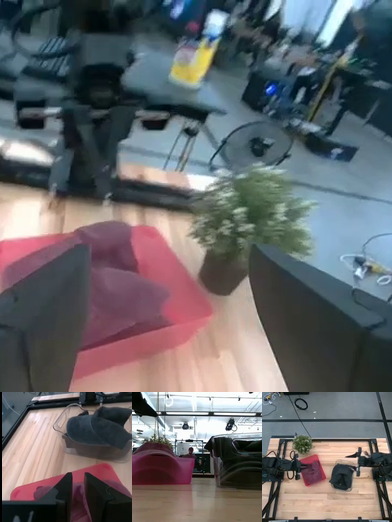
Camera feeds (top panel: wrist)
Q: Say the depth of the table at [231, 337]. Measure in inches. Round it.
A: 21 in
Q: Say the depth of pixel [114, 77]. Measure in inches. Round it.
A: 15 in
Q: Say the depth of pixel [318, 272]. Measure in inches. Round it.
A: 3 in
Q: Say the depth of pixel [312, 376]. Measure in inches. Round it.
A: 3 in
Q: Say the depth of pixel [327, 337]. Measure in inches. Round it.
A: 3 in
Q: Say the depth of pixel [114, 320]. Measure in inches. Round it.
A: 16 in
